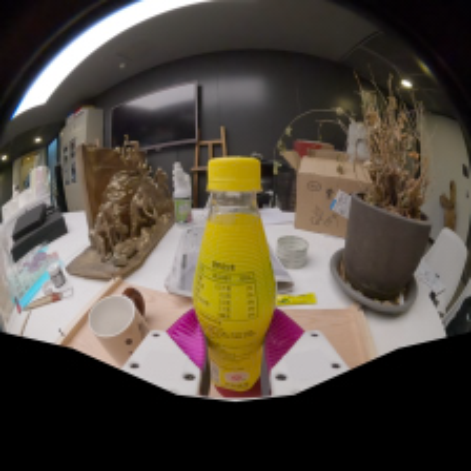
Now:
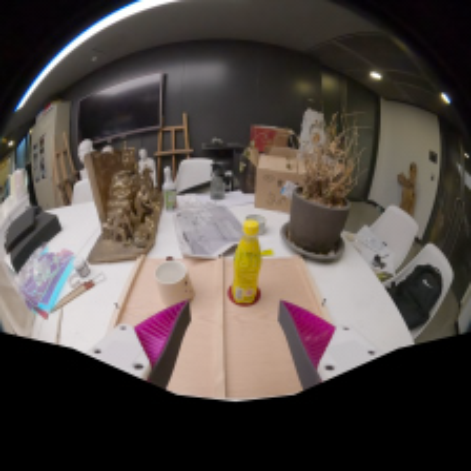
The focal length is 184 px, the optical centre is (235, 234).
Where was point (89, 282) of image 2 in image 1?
[56, 294]
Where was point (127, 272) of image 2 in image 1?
[92, 294]
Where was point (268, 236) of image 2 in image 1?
[310, 271]
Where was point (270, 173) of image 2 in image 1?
[315, 179]
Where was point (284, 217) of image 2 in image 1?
[336, 243]
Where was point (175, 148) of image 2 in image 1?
hidden
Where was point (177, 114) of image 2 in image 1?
[214, 128]
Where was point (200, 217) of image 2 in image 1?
hidden
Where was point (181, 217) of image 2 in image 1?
[190, 234]
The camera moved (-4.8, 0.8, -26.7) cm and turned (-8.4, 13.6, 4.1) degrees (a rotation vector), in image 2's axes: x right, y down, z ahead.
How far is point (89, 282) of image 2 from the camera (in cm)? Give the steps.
Match in image 1: (56, 294)
Lens distortion: too large to triangulate
Estimated depth ≈ 45.4 cm
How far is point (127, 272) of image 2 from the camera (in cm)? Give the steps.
Match in image 1: (92, 294)
Lens distortion: too large to triangulate
Estimated depth ≈ 53.3 cm
